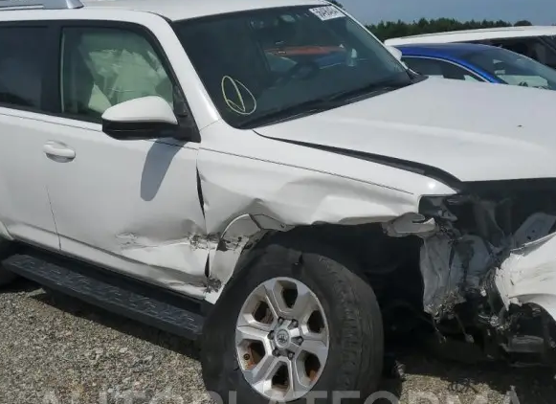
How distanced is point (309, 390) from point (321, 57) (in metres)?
1.89

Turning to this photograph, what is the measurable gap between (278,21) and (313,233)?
5.06 ft

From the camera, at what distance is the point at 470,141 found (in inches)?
128

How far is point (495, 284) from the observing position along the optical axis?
123 inches

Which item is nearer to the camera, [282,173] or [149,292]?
[282,173]

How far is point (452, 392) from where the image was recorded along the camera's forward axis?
3.80m

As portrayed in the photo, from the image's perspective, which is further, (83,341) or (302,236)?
(83,341)

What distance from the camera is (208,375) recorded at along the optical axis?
3728mm

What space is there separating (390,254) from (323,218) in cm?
51

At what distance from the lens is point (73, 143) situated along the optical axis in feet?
14.2

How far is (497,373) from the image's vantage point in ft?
12.9

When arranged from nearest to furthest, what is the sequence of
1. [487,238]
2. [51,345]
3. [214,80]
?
[487,238] < [214,80] < [51,345]

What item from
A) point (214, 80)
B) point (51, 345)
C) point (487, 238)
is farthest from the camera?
point (51, 345)

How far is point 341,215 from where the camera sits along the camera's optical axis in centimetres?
320

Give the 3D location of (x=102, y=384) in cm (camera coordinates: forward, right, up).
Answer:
(416, -91, -95)

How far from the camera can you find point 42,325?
5055 millimetres

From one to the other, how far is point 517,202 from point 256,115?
1.28 metres

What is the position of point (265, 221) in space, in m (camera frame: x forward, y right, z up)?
(3.52, -0.06, -0.09)

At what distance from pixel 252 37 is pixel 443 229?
5.64ft

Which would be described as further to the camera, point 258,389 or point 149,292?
point 149,292

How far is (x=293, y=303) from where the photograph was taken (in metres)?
3.51

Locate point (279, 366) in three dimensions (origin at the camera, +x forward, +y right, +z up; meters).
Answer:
(3.53, 0.01, -0.73)

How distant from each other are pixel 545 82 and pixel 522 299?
4263 mm
